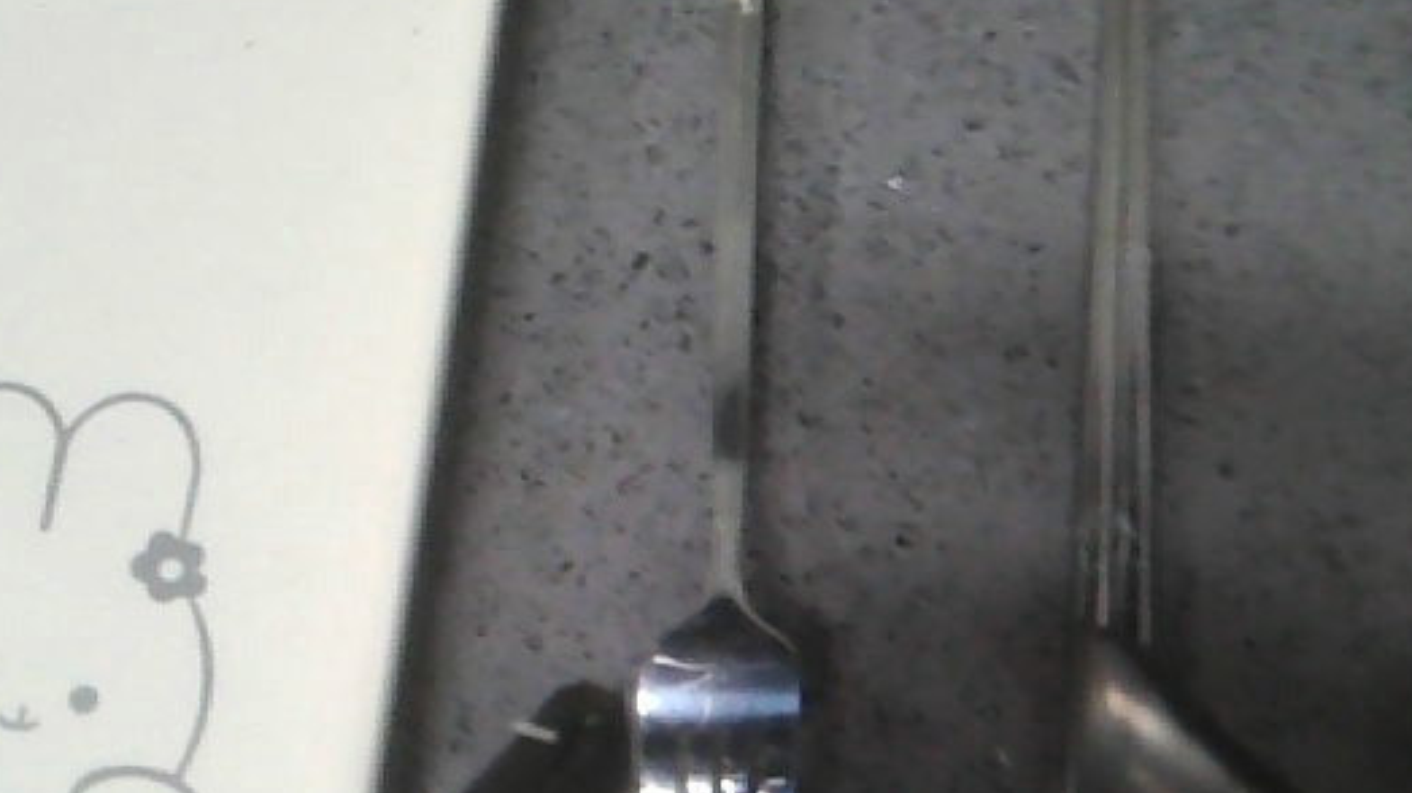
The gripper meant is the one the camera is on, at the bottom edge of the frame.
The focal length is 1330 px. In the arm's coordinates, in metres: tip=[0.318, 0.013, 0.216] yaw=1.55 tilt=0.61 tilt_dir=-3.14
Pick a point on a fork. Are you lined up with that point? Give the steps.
Fork: pixel (722, 683)
Spot straight below the gripper: (881, 764)
Error right in the picture: about -0.023 m
Error up in the picture: about 0.013 m
Picture right, in the arm's axes = (cos(yaw), sin(yaw)) = (cos(1.55), sin(1.55)) = (0.021, 1.000)
Picture up, in the arm's axes = (-sin(yaw), cos(yaw)) = (-1.000, 0.021)
Move = error right * picture right + error up * picture up = -0.023 * (0.021, 1.000) + 0.013 * (-1.000, 0.021) = (-0.013, -0.023) m
New position = tip + move = (0.318, 0.013) + (-0.013, -0.023) = (0.305, -0.010) m
Length of the move = sqrt((-0.013)^2 + (-0.023)^2) = 0.026 m
Lined up (within 0.02 m)? 0.026 >= 0.02, so no
